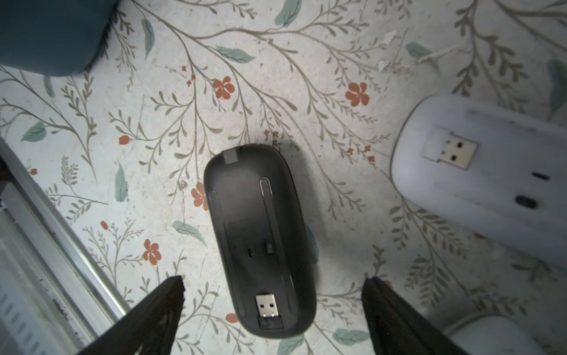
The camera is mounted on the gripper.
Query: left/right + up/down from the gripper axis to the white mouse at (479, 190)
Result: right by 9.1 cm / up by 4.2 cm
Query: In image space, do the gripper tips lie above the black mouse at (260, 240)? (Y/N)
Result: N
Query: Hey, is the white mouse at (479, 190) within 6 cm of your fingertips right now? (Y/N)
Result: N
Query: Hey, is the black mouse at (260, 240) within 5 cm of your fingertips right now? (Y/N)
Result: Y
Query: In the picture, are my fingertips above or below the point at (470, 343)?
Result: above
